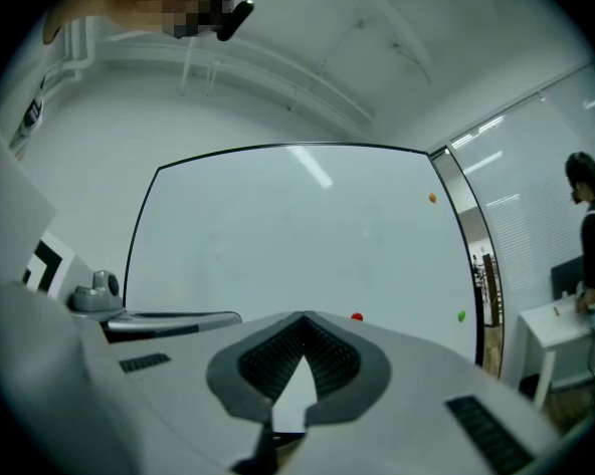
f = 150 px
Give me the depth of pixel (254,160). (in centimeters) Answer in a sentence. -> The z-distance from the camera to pixel (254,160) is 47.6 centimeters.
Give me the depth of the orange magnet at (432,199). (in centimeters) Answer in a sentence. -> The z-distance from the camera to the orange magnet at (432,199) is 40.9 centimeters.
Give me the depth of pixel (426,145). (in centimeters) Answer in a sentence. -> The z-distance from the camera to pixel (426,145) is 118.0 centimeters.
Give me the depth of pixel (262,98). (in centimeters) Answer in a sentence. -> The z-distance from the camera to pixel (262,98) is 149.1 centimeters.
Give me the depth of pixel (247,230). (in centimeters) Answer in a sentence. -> The z-distance from the camera to pixel (247,230) is 39.2 centimeters.
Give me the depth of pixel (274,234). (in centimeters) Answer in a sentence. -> The z-distance from the camera to pixel (274,234) is 38.6 centimeters.
